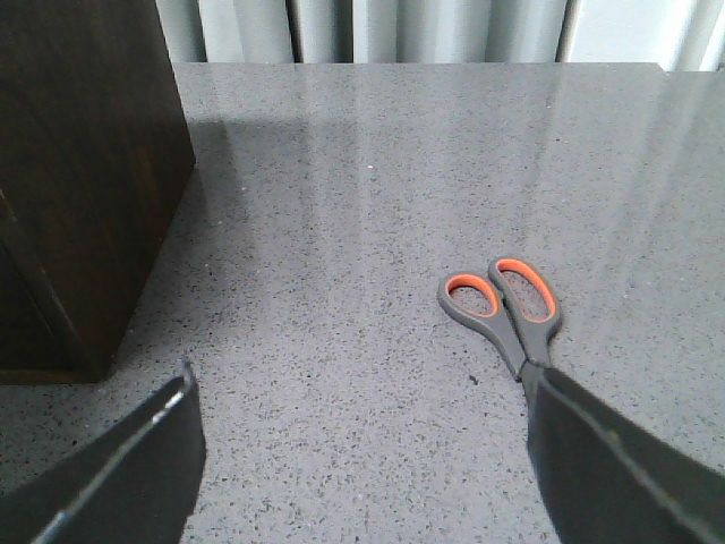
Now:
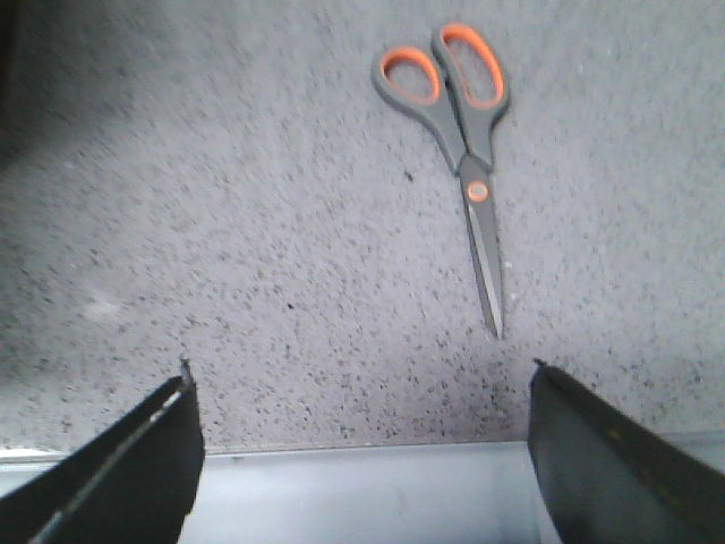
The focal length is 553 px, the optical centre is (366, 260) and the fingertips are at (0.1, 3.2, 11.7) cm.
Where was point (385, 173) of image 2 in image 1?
[452, 376]
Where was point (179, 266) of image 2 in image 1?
[260, 451]
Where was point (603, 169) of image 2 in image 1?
[661, 382]
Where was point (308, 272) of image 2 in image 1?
[379, 463]
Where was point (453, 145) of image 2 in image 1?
[513, 353]
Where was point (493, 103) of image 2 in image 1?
[547, 320]
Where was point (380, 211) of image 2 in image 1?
[447, 409]
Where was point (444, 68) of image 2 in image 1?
[501, 290]
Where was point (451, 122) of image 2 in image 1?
[510, 334]
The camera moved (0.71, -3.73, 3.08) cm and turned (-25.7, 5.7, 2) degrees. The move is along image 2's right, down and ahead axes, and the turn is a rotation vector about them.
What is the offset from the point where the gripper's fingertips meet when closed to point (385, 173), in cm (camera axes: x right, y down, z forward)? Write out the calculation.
Same point in image 1: (452, 376)
Lens distortion: small
Without the rotation = (452, 376) rotated by (25.7, -5.7, -2) degrees = (396, 121)
Disparity in y = 121 - 173 = -52 px
Pixels from centre = 121 - 260 = -139 px
Depth = (focal length × move down - pixels from centre × move ahead) / disparity = (553 × (-3.73) - (-139) × 3.08) / (-52) = (-2062.69 - (-428.12)) / (-52) = -1634.57 / (-52) = 31.4 cm
Right of the camera = (x - centre x) × depth / focal length = (385 - 366) × 31.4 / 553 = 1.1 cm
Down from the camera = (y - centre y) × depth / focal length = (173 - 260) × 31.4 / 553 = -4.9 cm
From the fingertips = (right, down, depth) - fingertips = (1.1, -4.9, 31.4) - (0.1, 3.2, 11.7) = (1.0, -8.1, 19.7) cm
Between the fingers? no
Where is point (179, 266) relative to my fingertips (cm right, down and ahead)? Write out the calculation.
Same point in image 1: (260, 451)
Lens distortion: small
Without the rotation = (260, 451) rotated by (25.7, -5.7, -2) degrees = (210, 201)
Disparity in y = 201 - 266 = -65 px
Pixels from centre = 201 - 260 = -59 px
Depth = (focal length × move down - pixels from centre × move ahead) / disparity = (553 × (-3.73) - (-59) × 3.08) / (-65) = (-2062.69 - (-181.72)) / (-65) = -1880.97 / (-65) = 28.9 cm
Right of the camera = (x - centre x) × depth / focal length = (179 - 366) × 28.9 / 553 = -9.8 cm
Down from the camera = (y - centre y) × depth / focal length = (266 - 260) × 28.9 / 553 = 0.3 cm
From the fingertips = (right, down, depth) - fingertips = (-9.8, 0.3, 28.9) - (0.1, 3.2, 11.7) = (-9.9, -2.9, 17.2) cm
Between the fingers? no
